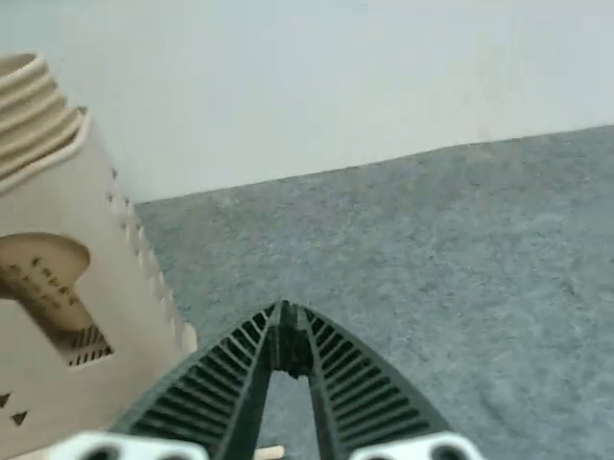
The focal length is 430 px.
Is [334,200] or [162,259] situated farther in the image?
[334,200]

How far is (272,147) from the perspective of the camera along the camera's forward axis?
17.91 inches

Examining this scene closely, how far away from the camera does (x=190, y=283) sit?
0.342 m

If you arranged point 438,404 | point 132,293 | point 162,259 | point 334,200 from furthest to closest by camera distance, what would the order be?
point 334,200, point 162,259, point 438,404, point 132,293

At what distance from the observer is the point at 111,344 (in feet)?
0.687

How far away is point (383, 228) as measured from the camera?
0.367 m

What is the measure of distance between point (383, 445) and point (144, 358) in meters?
0.179

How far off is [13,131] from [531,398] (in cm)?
25.8

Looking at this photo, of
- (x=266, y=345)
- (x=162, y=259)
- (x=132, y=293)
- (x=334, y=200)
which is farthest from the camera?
(x=334, y=200)

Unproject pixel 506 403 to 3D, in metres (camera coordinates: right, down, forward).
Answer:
(0.096, 0.089, 0.222)

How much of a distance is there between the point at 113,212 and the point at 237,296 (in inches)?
5.64

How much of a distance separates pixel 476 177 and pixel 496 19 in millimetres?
150

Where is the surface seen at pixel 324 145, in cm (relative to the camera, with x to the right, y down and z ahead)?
(0.7, -9.1, 45.9)

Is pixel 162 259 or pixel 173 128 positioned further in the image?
pixel 173 128

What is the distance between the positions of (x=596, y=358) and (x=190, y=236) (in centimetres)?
32.1

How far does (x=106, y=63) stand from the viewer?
15.60 inches

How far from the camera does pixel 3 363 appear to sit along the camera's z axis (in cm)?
19.5

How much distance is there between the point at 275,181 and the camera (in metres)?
0.469

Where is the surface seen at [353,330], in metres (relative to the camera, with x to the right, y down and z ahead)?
(0.023, 0.064, 0.278)

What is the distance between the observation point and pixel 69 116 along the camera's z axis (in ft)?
0.576

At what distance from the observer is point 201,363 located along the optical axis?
0.098 meters

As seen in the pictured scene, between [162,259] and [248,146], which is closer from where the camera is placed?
[162,259]

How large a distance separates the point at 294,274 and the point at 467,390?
150 mm
